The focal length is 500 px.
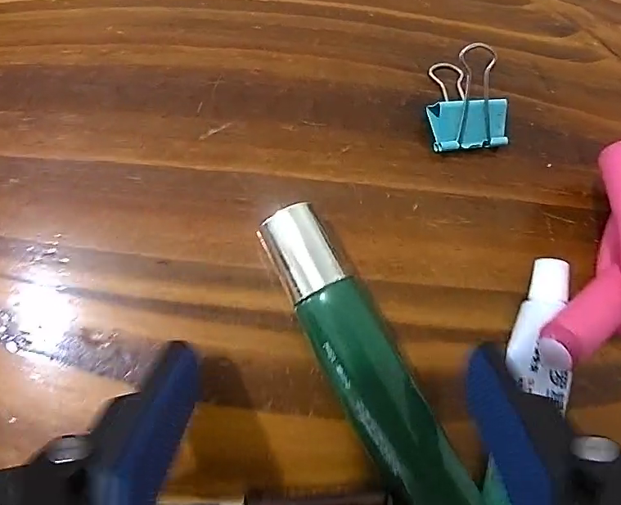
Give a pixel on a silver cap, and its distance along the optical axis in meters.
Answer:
[303, 252], 0.128 meters

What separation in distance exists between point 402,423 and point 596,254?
9.3 cm

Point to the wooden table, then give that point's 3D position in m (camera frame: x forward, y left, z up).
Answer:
(177, 36), at (0.160, 0.047, 0.074)

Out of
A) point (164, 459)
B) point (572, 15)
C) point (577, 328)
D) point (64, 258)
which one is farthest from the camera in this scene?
point (572, 15)

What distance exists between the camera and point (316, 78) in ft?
0.525

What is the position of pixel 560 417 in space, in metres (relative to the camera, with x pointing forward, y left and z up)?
(0.084, -0.047, -0.032)

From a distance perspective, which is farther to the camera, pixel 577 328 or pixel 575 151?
pixel 575 151

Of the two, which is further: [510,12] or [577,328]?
[510,12]

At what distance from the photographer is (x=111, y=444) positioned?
0.266ft

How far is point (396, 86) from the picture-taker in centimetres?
16.3

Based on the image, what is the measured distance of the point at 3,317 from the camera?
0.426 ft

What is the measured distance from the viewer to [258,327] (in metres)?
0.138

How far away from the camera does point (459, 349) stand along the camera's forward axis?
5.57 inches

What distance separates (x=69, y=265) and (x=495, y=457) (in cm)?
12.3

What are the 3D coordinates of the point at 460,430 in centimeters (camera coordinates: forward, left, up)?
(13.5, -4.3, -5.2)

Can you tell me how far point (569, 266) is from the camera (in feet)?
0.498

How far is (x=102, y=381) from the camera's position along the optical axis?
0.129 metres
